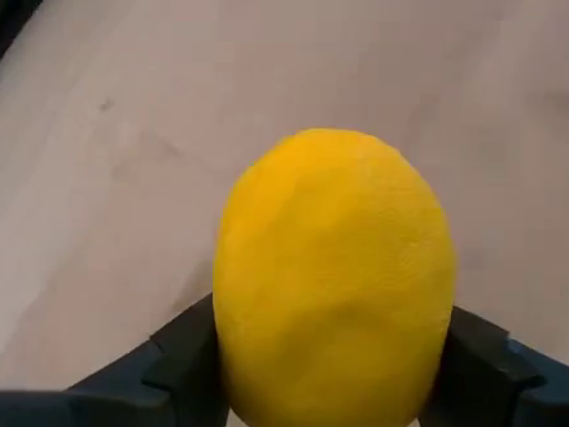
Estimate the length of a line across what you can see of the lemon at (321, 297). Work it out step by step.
Real size ~ 4.5 cm
Opposite edges: (214, 297), (451, 297)
Size in pixels = 451 - 214 = 237 px
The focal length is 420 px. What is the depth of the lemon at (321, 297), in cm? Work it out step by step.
Depth = focal length * real size / size in pixels = 420 * 4.5 / 237 = 8.0 cm
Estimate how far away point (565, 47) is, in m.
0.17
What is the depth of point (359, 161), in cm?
7.6
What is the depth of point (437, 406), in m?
0.08
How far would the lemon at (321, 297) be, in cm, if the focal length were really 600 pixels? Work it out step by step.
Depth = focal length * real size / size in pixels = 600 * 4.5 / 237 = 11.4 cm
